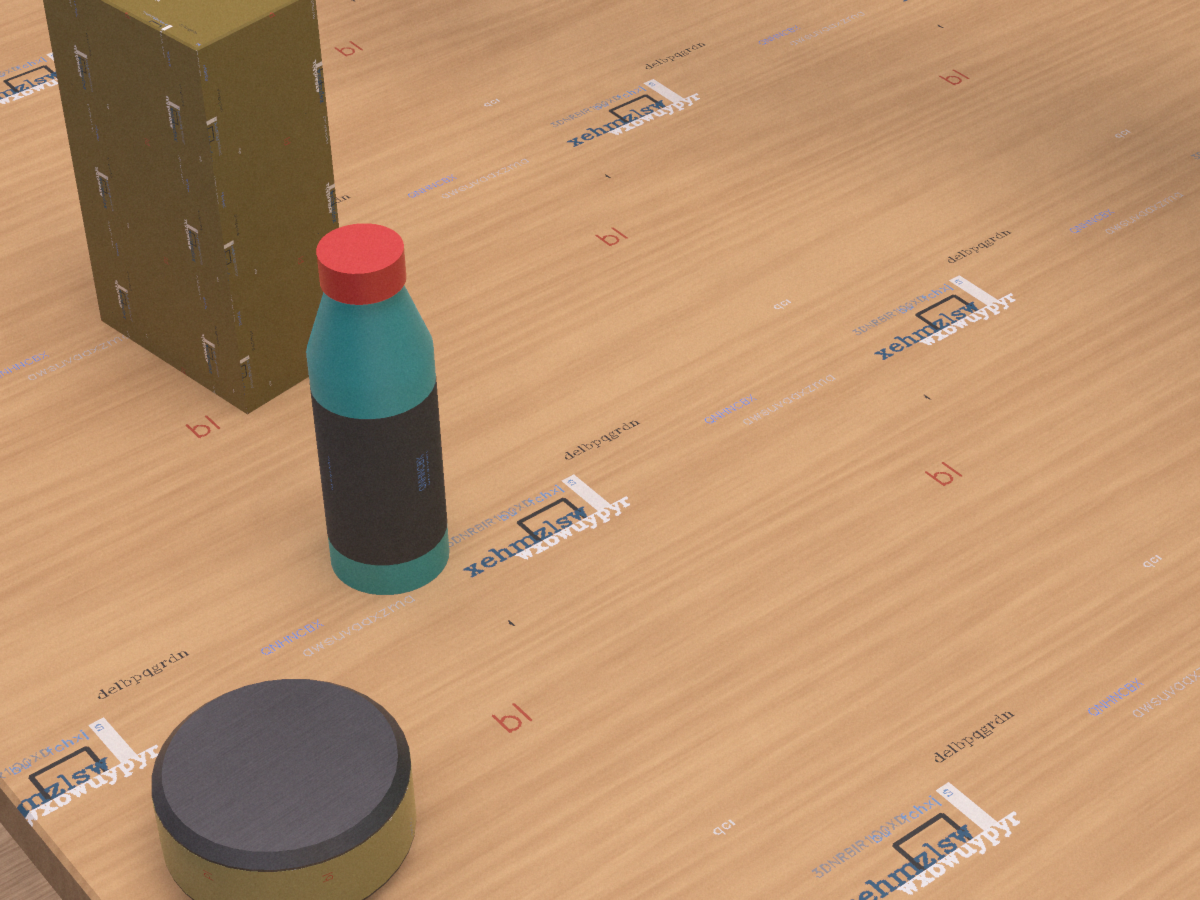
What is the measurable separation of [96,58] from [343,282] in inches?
7.02

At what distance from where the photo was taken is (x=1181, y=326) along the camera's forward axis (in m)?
1.048

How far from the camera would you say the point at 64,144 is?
117.3 cm

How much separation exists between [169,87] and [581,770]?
29.8 cm

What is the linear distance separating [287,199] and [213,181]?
0.135ft

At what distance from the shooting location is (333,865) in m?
0.795

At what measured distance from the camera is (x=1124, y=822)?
2.750 feet

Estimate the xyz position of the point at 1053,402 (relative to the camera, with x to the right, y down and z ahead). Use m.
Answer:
(0.183, -0.019, 1.011)

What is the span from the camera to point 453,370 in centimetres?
103.5

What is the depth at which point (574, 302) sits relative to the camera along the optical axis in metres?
1.069

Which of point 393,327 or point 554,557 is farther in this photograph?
point 554,557

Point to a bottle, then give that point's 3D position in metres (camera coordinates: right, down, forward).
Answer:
(376, 417), at (-0.078, -0.011, 0.877)

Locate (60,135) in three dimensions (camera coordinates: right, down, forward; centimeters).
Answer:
(-25.4, -14.8, 117.9)

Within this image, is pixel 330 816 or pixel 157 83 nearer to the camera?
pixel 330 816

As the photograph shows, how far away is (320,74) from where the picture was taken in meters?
0.959

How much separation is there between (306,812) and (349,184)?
41.6cm

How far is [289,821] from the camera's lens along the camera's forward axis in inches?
31.45

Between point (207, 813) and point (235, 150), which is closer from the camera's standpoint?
point (207, 813)
